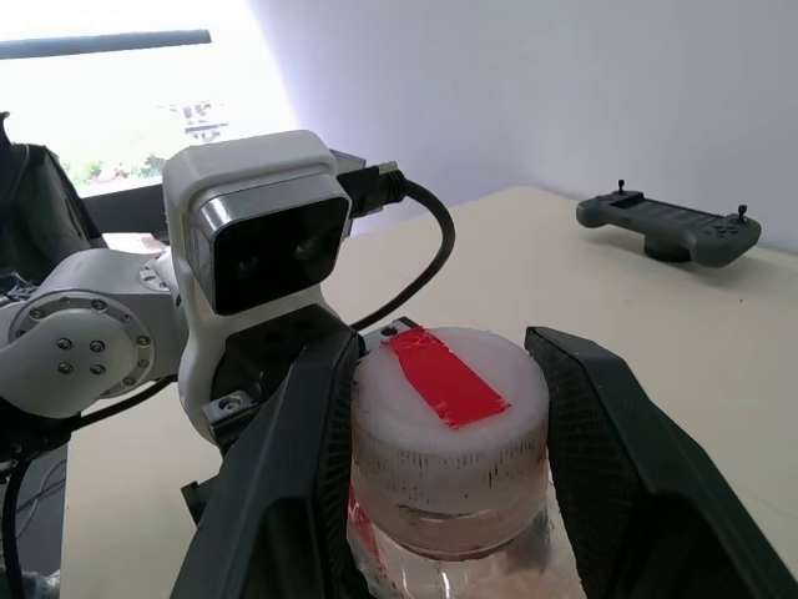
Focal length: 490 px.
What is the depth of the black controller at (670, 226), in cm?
52.8
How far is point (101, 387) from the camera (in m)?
0.22
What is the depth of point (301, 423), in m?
0.07
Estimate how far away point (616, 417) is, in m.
0.07
